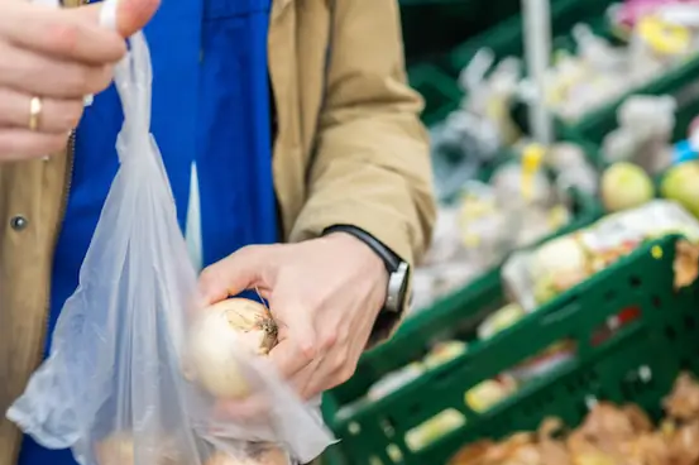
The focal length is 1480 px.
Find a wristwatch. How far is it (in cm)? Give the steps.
Location: (392, 268)
Edge pixels: (357, 226), (403, 311)
Size in the image = sqrt((403 - 357)^2 + (311 - 226)^2) = 97 px
Actual size: about 6.3 cm
Distance from the camera = focal length * actual size / size in the image = 1480 * 6.3 / 97 = 96.1 cm
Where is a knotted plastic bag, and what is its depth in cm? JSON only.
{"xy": [167, 375], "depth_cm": 88.8}
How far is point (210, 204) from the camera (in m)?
0.96
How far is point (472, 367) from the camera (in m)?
1.21
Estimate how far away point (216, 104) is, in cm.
94.0
